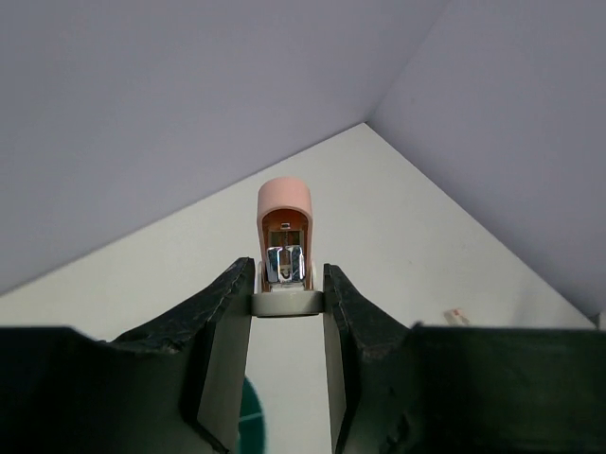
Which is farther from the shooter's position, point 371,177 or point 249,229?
point 371,177

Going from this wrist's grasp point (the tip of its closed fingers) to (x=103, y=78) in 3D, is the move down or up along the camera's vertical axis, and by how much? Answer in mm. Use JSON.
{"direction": "up", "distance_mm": 133}

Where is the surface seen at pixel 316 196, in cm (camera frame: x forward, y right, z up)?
(67.7, 2.5, 6.2)

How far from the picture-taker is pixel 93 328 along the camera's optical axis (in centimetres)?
39.0

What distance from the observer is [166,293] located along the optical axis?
1.465 ft

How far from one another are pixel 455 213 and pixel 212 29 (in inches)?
27.18

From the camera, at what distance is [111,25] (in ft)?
0.845

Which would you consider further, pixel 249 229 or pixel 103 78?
pixel 249 229

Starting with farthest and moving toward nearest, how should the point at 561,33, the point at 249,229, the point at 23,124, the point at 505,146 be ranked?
1. the point at 505,146
2. the point at 561,33
3. the point at 249,229
4. the point at 23,124

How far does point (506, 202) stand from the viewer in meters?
0.857

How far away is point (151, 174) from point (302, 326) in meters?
0.387

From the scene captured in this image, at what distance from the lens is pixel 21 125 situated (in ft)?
0.856

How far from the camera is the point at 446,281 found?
0.687 m

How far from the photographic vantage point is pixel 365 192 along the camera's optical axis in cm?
74.8

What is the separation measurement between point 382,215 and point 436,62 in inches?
14.96

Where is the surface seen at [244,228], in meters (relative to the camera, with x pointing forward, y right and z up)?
(0.559, -0.087, 0.003)

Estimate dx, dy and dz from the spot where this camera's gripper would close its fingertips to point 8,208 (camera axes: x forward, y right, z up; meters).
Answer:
(0.153, -0.237, 0.035)

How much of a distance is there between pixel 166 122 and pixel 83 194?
0.107 meters

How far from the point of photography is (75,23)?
9.40 inches

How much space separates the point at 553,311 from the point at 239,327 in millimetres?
892

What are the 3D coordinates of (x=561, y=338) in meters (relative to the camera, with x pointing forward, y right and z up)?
(0.031, 0.022, -0.009)

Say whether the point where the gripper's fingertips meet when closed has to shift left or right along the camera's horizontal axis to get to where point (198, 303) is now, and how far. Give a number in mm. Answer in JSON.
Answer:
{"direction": "left", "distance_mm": 22}

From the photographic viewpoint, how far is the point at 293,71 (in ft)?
1.614

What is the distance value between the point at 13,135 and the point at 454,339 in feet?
1.072

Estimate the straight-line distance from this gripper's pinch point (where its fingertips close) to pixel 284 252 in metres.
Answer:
0.010

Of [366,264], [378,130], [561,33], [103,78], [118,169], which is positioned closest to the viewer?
[103,78]
